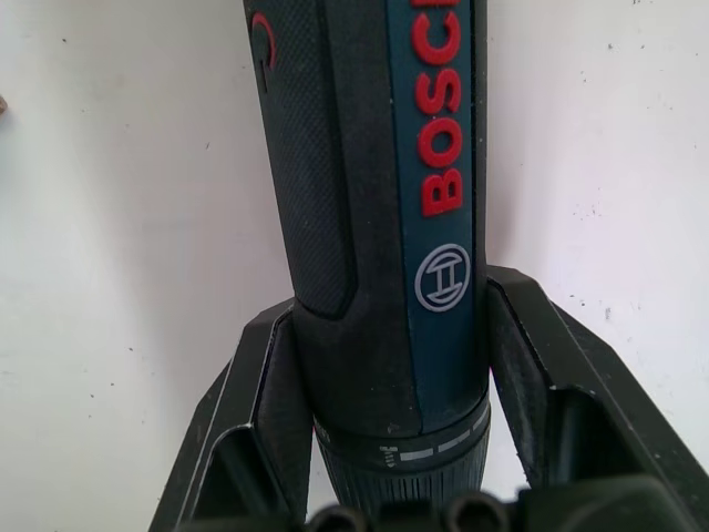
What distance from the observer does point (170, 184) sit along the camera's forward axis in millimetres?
97

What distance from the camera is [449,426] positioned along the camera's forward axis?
80 mm

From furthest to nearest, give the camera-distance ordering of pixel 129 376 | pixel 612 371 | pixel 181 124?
pixel 129 376 → pixel 181 124 → pixel 612 371

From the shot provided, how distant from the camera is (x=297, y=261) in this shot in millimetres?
74

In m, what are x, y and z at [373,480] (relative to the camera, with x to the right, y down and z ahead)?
(0.003, 0.042, 0.083)

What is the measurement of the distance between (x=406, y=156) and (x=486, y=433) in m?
0.06

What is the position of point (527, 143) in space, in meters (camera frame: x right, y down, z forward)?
(0.039, -0.027, 0.097)

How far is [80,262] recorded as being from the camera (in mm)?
110

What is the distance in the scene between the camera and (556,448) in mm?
65

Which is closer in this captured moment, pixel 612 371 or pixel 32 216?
pixel 612 371

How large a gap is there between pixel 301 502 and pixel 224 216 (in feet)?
0.20

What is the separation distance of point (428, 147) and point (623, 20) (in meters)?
0.06

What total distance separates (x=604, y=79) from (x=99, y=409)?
16.1 cm

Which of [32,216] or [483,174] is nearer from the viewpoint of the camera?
[483,174]

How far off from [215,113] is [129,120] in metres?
0.02

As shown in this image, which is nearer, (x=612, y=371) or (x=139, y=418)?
(x=612, y=371)

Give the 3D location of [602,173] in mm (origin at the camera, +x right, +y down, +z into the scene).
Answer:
(57, -21, 100)

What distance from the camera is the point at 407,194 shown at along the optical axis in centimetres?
6.4

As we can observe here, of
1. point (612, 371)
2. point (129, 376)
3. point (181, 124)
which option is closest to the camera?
point (612, 371)

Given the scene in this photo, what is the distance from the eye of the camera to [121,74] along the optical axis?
3.45 inches

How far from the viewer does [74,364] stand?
125 mm

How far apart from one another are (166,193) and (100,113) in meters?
0.02

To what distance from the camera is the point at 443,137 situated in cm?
6.4
